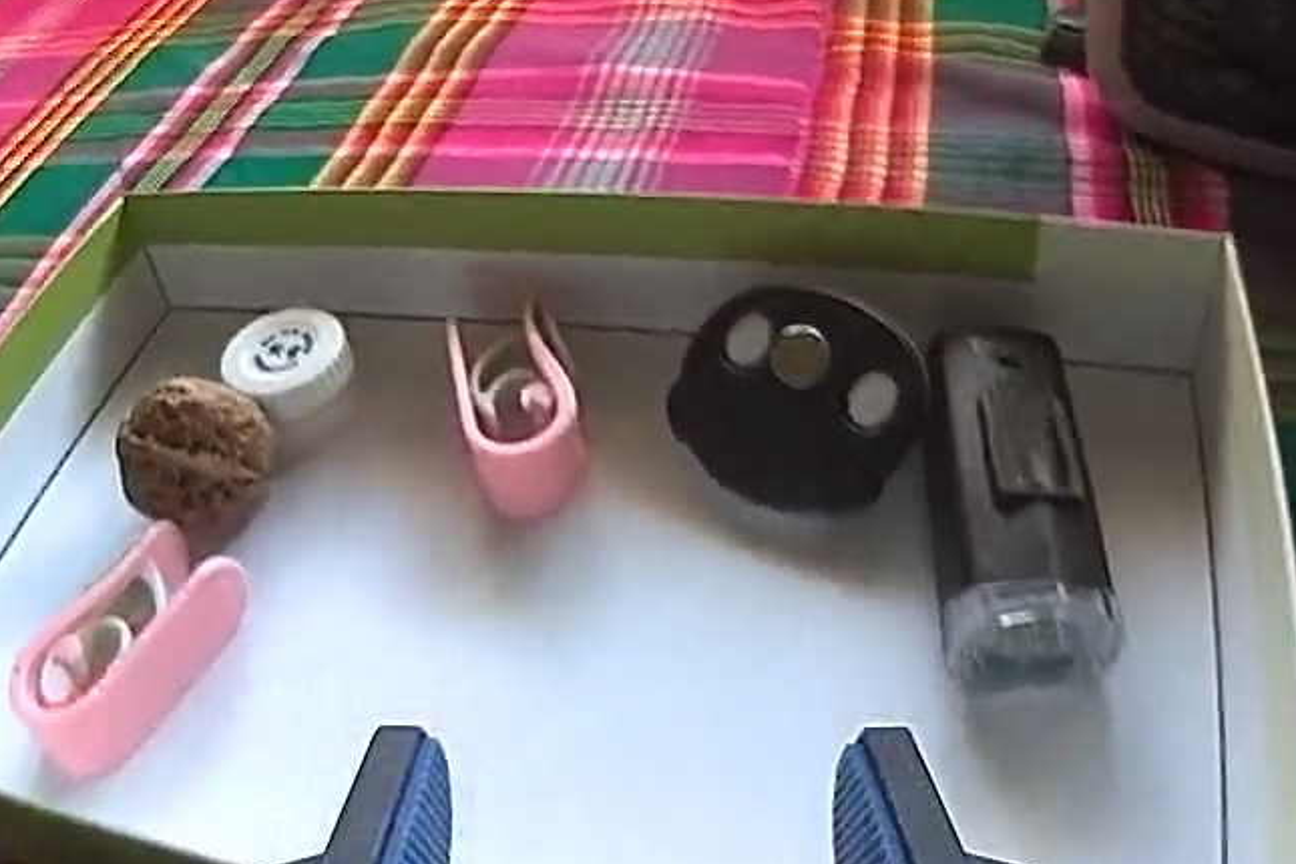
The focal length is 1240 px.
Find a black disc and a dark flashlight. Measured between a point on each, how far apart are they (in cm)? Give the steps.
Black disc: at (802, 402), depth ≈ 21.7 cm
Dark flashlight: at (1013, 513), depth ≈ 18.8 cm
Offset across the image ≈ 3.5 cm
Depth offset = 21.7 - 18.8 = 2.9 cm
Straight-line distance = √(offset across the image² + depth offset²) = √(3.5² + 2.9²) = 4.5 cm
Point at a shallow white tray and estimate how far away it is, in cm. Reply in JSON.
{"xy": [1264, 553], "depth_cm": 16.8}
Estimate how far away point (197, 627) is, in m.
0.206
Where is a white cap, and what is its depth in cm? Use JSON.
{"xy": [290, 362], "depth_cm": 23.9}
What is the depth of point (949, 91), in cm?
31.5
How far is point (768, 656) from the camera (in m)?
0.201
